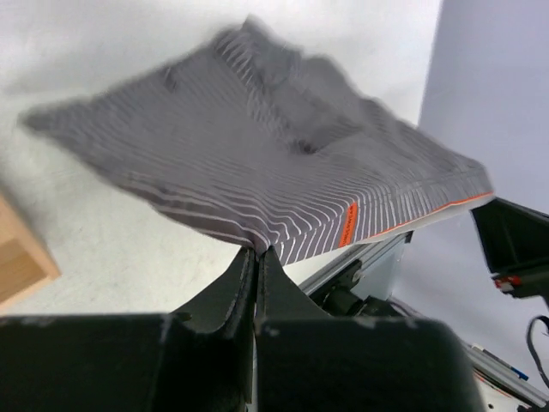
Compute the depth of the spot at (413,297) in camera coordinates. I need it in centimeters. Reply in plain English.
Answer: Seen from the camera, the spot at (413,297) lies at a depth of 91.3 cm.
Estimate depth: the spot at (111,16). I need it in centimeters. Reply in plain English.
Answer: The estimated depth of the spot at (111,16) from the camera is 24.9 cm.
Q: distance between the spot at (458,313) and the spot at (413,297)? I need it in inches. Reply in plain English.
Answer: The real-world distance between the spot at (458,313) and the spot at (413,297) is approximately 4.6 in.
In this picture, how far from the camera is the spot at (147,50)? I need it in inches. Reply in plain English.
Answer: Relative to the camera, the spot at (147,50) sits at a depth of 10.8 in.
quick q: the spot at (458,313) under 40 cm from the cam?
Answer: No
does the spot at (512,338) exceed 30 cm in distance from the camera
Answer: Yes
